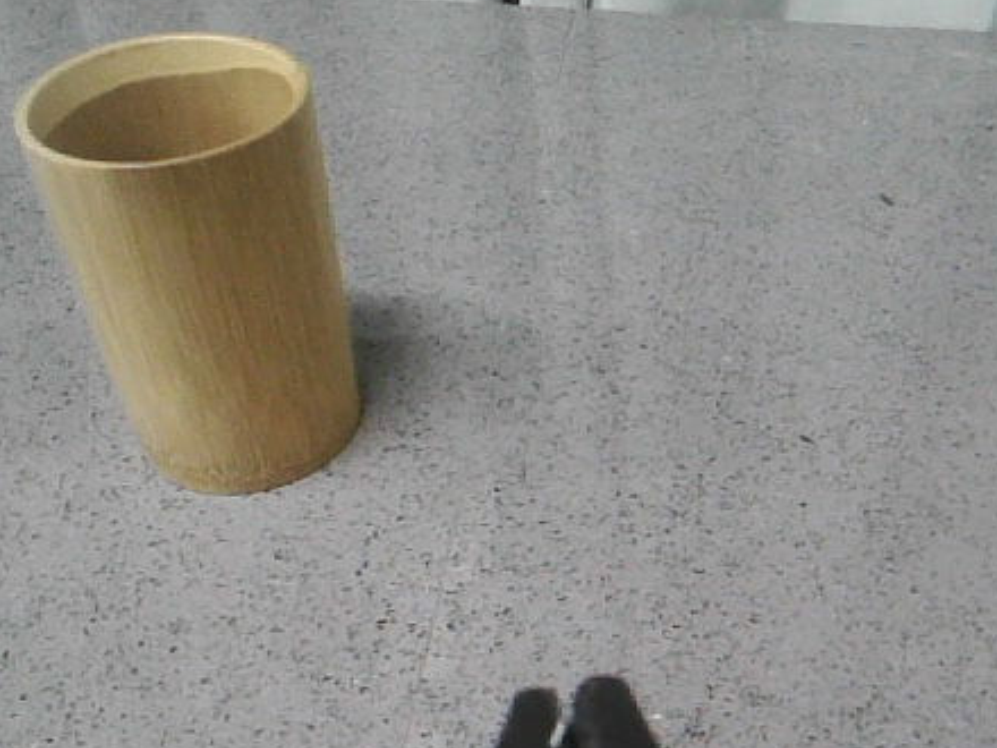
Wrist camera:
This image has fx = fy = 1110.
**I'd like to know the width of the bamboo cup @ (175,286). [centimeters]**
7.6 cm.

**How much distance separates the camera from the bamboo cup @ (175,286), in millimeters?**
319 mm.

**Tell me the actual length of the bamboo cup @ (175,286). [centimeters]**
14.6 cm.

